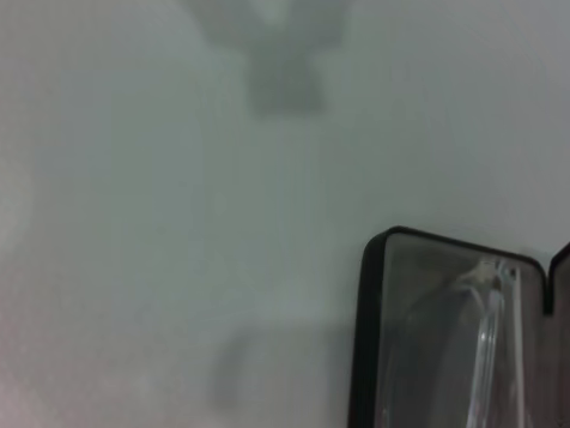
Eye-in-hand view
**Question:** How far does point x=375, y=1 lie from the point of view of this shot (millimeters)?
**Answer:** 293 mm

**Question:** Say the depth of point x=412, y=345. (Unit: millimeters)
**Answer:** 239 mm

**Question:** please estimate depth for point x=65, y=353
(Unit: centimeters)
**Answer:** 21 cm

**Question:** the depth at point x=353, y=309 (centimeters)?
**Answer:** 25 cm

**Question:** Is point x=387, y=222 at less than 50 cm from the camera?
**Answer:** yes

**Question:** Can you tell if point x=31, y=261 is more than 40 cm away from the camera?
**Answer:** no

